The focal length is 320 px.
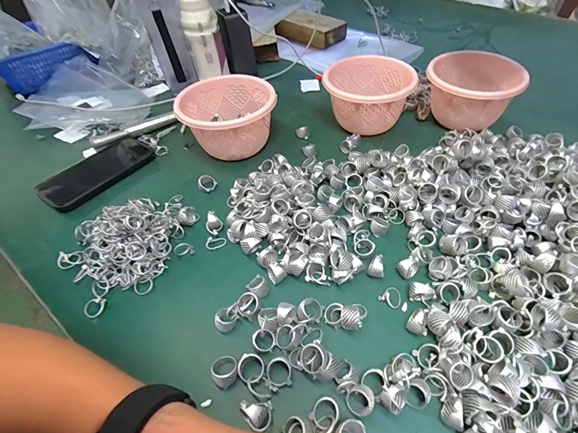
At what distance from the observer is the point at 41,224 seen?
20.56 inches

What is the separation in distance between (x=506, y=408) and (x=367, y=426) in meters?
0.114

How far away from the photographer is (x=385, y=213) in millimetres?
413

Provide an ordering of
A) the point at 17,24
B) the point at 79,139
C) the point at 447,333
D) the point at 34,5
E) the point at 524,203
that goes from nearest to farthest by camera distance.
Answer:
the point at 447,333 → the point at 524,203 → the point at 79,139 → the point at 17,24 → the point at 34,5

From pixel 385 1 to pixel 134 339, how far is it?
1148 mm

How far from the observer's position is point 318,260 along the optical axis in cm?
36.7

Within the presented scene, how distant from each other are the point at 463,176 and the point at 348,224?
0.572ft

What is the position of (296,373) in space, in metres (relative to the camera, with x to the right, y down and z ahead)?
(0.008, 0.148, 0.304)

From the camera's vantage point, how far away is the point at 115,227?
0.401m

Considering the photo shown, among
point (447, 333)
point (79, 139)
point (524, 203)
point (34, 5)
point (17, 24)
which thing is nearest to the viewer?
point (447, 333)

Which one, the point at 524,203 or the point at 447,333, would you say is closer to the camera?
the point at 447,333

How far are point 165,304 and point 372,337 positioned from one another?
0.230m

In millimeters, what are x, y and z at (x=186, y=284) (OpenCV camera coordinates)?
(-118, 80, 389)

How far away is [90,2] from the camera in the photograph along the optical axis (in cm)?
79.3

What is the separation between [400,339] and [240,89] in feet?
1.520

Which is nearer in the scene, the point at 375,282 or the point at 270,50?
the point at 375,282

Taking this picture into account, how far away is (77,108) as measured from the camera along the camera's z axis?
25.99 inches

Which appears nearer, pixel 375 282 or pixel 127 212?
pixel 375 282

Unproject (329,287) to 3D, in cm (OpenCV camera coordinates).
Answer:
(4.7, 8.1, 36.6)

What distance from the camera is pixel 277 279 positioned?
367 mm

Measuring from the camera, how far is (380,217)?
0.416 metres

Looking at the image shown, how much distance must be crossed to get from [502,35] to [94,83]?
0.998 metres

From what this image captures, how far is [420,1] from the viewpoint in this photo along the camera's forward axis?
0.987 m
